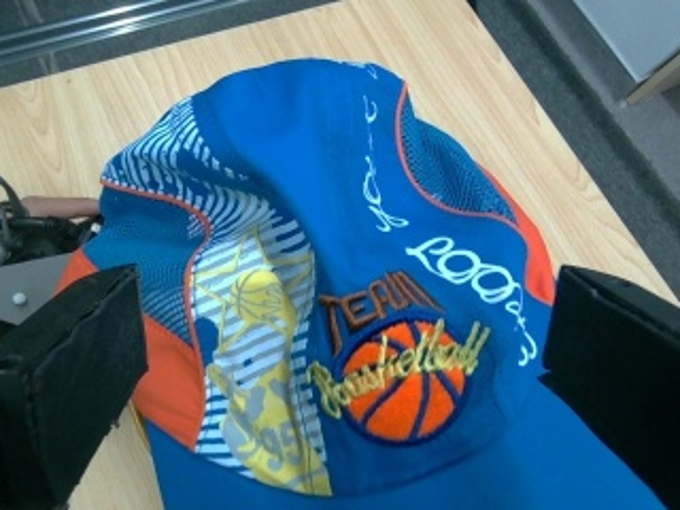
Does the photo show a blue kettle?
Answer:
No
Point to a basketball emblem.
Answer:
(402, 387)
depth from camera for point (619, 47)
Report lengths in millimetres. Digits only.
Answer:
1351
